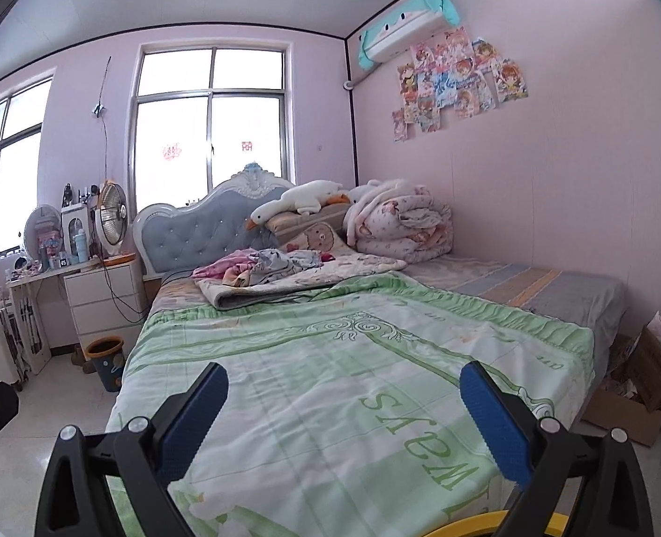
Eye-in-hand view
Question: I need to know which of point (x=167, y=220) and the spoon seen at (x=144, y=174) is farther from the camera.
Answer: no spoon in view

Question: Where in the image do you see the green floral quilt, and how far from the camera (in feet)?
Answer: (x=344, y=353), 2.0 feet

